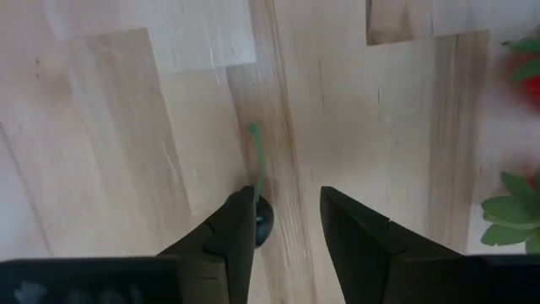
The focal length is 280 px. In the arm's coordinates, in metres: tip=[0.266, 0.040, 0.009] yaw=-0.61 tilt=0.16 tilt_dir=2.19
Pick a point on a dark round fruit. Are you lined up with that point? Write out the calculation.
Dark round fruit: at (263, 221)
Where the gripper would land: (298, 177)
Gap right in the image ≈ -0.015 m
Gap up in the image ≈ -0.018 m
Image right, in the arm's axes = (cos(yaw), sin(yaw)) = (cos(-0.61), sin(-0.61)) = (0.820, -0.573)
Image up, in the arm's axes = (-sin(yaw), cos(yaw)) = (0.573, 0.820)
Move = gap right · image right + gap up · image up = -0.015 · (0.820, -0.573) + (-0.018) · (0.573, 0.820) = (-0.023, -0.006) m
Target = tip + move = (0.266, 0.040) + (-0.023, -0.006) = (0.243, 0.034) m
Length of the move = √((-0.023)² + (-0.006)²) = 0.024 m
Lined up (within 0.02 m)? 0.024 ≥ 0.02, so no
